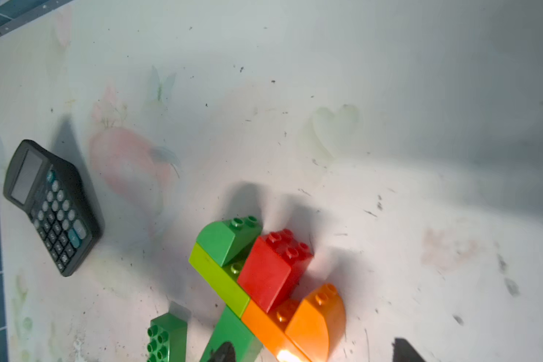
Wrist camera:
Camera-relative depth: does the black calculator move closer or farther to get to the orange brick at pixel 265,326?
Closer.
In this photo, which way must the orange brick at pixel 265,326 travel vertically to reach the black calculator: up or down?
Up.
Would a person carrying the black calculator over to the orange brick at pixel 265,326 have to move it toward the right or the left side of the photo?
Right.
